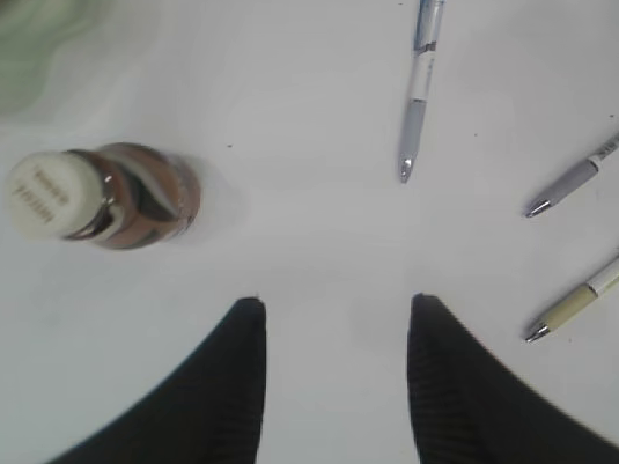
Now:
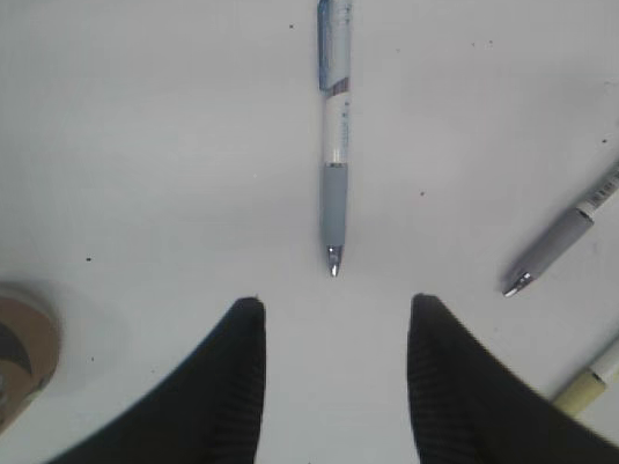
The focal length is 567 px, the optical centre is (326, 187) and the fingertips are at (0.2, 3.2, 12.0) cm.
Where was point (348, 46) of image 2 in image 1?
[439, 21]
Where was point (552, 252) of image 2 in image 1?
[566, 189]
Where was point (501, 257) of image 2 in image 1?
[527, 189]
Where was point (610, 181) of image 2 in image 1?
[614, 142]
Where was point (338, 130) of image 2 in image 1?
[423, 77]
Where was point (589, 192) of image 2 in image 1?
[598, 149]
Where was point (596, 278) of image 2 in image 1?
[597, 215]
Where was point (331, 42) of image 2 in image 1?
[427, 17]
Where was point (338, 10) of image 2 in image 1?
out of view
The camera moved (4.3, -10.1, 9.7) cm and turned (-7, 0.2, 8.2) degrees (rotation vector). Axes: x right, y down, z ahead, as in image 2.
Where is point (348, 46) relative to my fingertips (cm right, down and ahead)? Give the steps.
Match in image 1: (439, 21)
Lens distortion: small
Corrected for the turn = (439, 21) rotated by (7, -0.2, -8.2) degrees = (411, -72)
Parallax in y = -72 − 46 = -118 px
Pixels from centre = -72 − 187 = -259 px
Depth = (focal length × move down − pixels from centre × move ahead) ÷ parallax = (567 × (-10.1) − (-259) × 9.7) ÷ (-118) = (-5726.7 − (-2512.3)) ÷ (-118) = -3214.4 ÷ (-118) = 27.2 cm
Right of the camera = (x − centre x) × depth ÷ focal length = (348 − 326) × 27.2 ÷ 567 = 1.1 cm
Down from the camera = (y − centre y) × depth ÷ focal length = (46 − 187) × 27.2 ÷ 567 = -6.8 cm
Offset = (right, down, depth) − fingertips = (1.1, -6.8, 27.2) − (0.2, 3.2, 12.0) = (0.9, -10.0, 15.2) cm
Would closing now pinch that exact spot? no
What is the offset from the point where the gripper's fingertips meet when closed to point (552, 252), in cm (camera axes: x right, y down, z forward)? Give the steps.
Match in image 1: (566, 189)
Lens distortion: small
Corrected for the turn = (566, 189) rotated by (7, -0.2, -8.2) degrees = (559, 85)
Parallax in y = 85 − 252 = -167 px
Pixels from centre = 85 − 187 = -102 px
Depth = (focal length × move down − pixels from centre × move ahead) ÷ parallax = (567 × (-10.1) − (-102) × 9.7) ÷ (-167) = (-5726.7 − (-989.4)) ÷ (-167) = -4737.3 ÷ (-167) = 28.4 cm
Right of the camera = (x − centre x) × depth ÷ focal length = (552 − 326) × 28.4 ÷ 567 = 11.3 cm
Down from the camera = (y − centre y) × depth ÷ focal length = (252 − 187) × 28.4 ÷ 567 = 3.3 cm
Offset = (right, down, depth) − fingertips = (11.3, 3.3, 28.4) − (0.2, 3.2, 12.0) = (11.1, 0.1, 16.4) cm
Would closing now pinch that exact spot? no
